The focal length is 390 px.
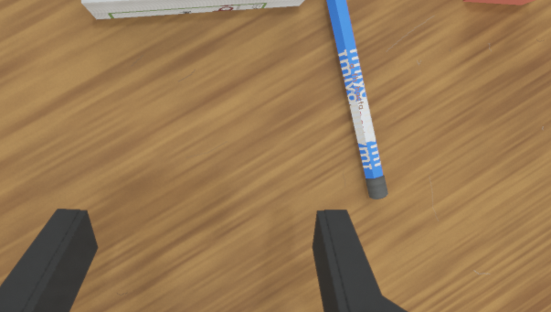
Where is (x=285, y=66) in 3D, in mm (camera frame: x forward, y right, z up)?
(181, 5, 42)

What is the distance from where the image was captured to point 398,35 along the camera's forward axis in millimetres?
192

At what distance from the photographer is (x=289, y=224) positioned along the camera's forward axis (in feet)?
0.62

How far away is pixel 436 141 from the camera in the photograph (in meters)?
0.20

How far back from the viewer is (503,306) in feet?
0.73

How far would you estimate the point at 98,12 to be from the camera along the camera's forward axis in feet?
0.50

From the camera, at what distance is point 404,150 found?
0.20 m

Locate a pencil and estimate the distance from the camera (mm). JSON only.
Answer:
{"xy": [355, 88], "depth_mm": 181}

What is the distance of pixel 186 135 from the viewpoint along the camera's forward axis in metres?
0.17

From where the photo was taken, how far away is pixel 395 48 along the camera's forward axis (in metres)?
0.19

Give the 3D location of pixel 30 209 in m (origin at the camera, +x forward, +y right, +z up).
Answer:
(0.162, -0.106, -0.023)
